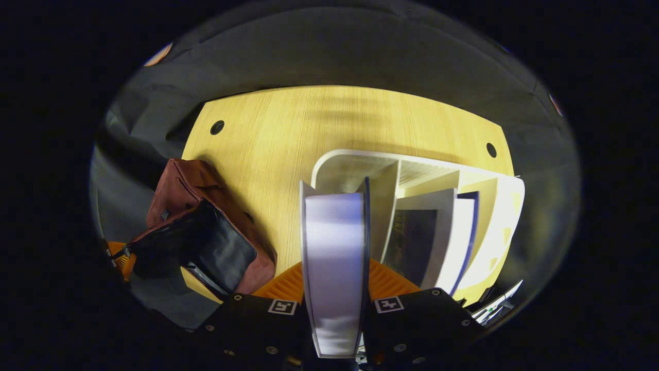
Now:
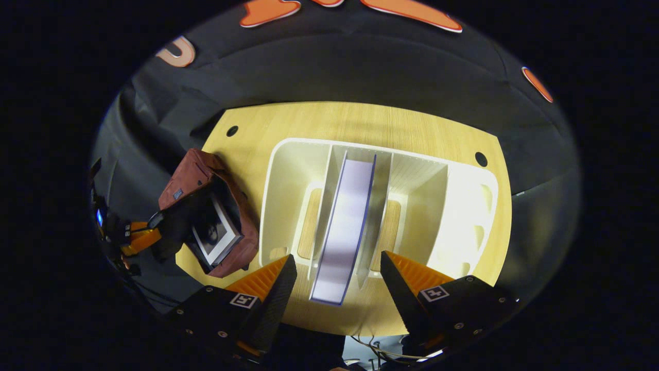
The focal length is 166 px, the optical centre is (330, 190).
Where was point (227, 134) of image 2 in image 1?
[212, 131]
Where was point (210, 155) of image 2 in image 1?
[194, 163]
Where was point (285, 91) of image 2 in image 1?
[281, 76]
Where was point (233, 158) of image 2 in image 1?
[223, 162]
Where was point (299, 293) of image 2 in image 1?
hidden
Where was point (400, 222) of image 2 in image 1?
hidden
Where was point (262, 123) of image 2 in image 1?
[253, 115]
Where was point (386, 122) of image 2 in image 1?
[402, 111]
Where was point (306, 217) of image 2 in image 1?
hidden
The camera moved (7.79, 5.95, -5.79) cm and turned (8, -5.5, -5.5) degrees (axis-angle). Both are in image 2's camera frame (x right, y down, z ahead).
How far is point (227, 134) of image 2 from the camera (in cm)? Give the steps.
In image 1: (212, 131)
Lens distortion: too large to triangulate
Depth by eye ~ 51.2 cm
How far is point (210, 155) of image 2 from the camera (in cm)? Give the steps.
In image 1: (194, 163)
Lens distortion: too large to triangulate
Depth by eye ~ 40.2 cm
